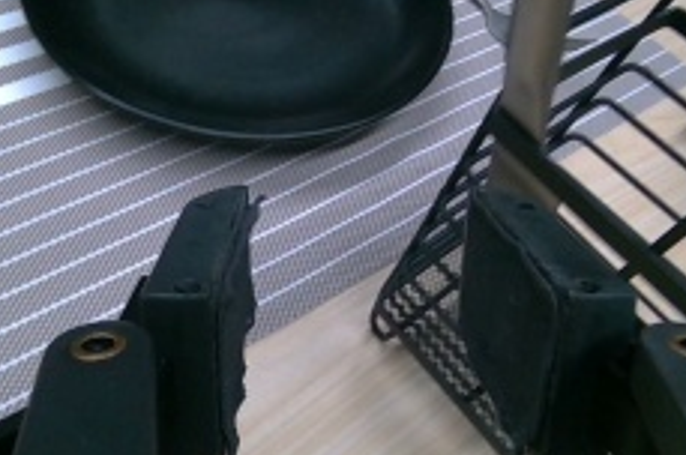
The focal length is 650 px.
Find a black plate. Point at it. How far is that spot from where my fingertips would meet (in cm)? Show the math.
Where the fingertips would meet: pixel (364, 247), depth ≈ 11.2 cm
Black plate: pixel (238, 1), depth ≈ 33.7 cm
Ahead = object depth - fingertip depth = 33.7 - 11.2 = 22.5 cm
Right of the fingertips ≈ -4.4 cm
Down from the fingertips ≈ -11.4 cm
Distance = sqrt(ahead^2 + right^2 + down^2) = sqrt(22.5^2 + (-4.4)^2 + (-11.4)^2) = 25.6 cm
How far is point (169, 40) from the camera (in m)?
0.31
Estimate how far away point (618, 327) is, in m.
0.07
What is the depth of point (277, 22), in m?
0.33
